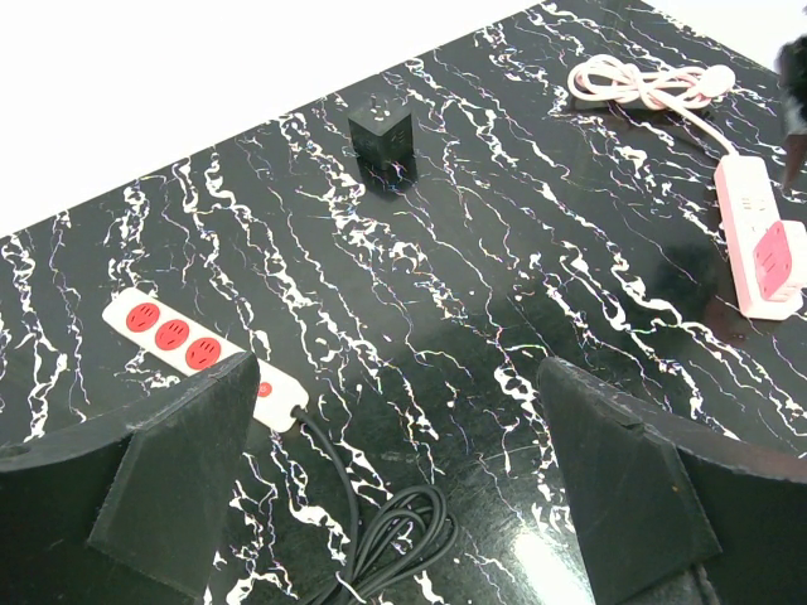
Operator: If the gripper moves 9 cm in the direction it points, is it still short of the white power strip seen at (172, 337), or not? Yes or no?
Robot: yes
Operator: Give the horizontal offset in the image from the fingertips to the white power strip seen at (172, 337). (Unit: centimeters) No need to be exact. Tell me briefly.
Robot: 24 cm left.
